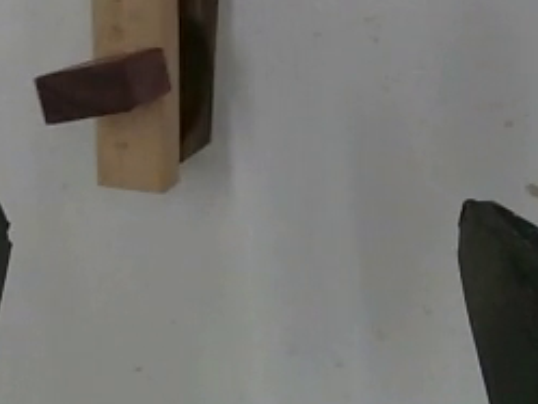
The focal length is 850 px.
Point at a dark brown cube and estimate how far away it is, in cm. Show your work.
Pixel: (102, 89)
Opposite edges: (40, 101), (167, 74)
Size in the image = sqrt((167 - 40)^2 + (101 - 74)^2) = 130 px
Actual size ≈ 3.8 cm
Depth = focal length * actual size / size in the image = 850 * 3.8 / 130 = 24.8 cm
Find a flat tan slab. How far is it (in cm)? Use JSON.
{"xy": [135, 42], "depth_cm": 26.5}
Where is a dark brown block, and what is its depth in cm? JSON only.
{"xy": [202, 70], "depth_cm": 29.6}
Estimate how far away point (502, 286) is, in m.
0.12
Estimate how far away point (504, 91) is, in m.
0.28
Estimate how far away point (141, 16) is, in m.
0.26
